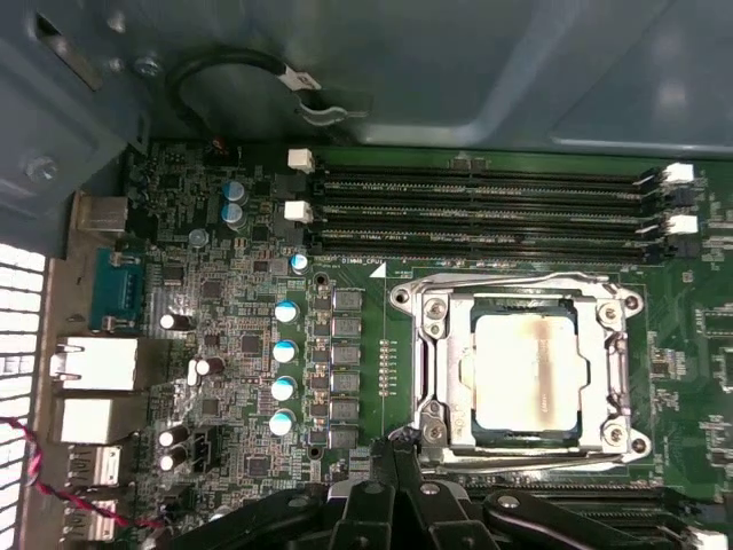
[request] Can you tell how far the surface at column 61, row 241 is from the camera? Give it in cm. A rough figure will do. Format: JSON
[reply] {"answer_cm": 15}
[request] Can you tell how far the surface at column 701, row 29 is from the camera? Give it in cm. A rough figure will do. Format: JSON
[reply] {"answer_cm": 12}
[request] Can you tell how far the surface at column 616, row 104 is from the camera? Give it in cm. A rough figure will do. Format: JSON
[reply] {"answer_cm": 16}
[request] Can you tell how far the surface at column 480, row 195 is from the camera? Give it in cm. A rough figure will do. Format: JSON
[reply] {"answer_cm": 19}
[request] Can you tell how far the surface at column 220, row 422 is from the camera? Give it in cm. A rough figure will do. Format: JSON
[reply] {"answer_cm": 17}
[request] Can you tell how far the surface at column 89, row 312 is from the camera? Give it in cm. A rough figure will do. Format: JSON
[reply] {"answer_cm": 17}
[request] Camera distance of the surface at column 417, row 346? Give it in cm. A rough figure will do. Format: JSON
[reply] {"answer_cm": 18}
